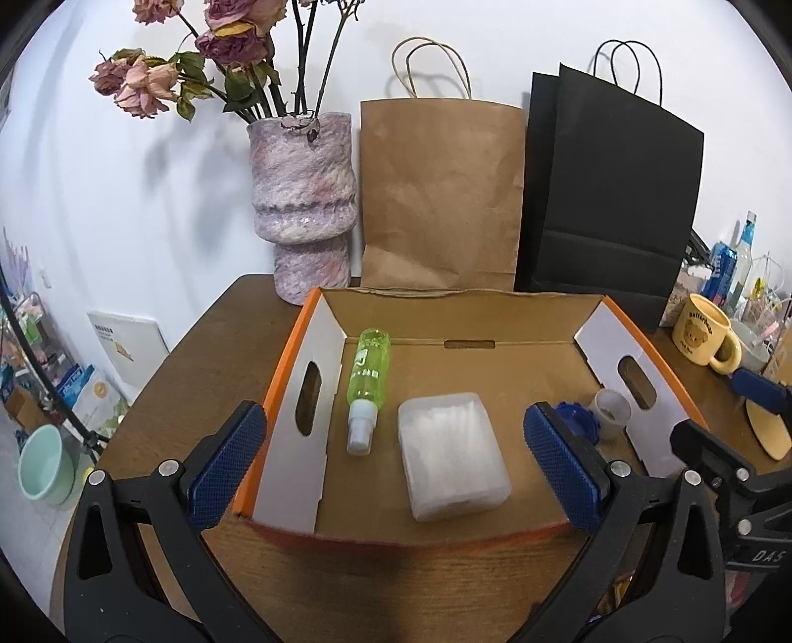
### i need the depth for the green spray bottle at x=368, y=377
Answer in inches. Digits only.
9.6

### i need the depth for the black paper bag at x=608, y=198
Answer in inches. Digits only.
10.6

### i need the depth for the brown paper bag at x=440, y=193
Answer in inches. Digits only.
13.2

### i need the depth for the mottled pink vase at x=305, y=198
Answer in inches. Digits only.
11.6

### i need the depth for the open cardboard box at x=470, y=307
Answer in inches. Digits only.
11.9

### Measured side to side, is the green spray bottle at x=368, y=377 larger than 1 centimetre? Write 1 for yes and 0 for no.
1

